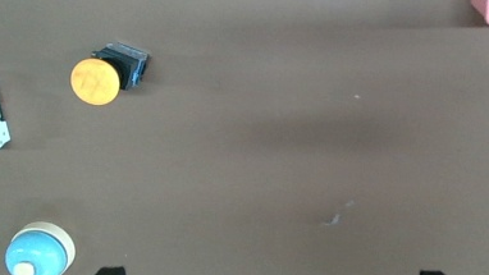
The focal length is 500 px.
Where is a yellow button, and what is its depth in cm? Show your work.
Pixel: (95, 78)
Opposite edges: (71, 81), (119, 81)
Span in the image = 119 − 71 = 48 px
Real span ≈ 4.0 cm
Depth = focal length × real span / span in the image = 500 × 4.0 / 48 = 41.7 cm
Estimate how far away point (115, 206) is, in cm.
52.1
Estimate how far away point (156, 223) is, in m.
0.527
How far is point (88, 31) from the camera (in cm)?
46.6
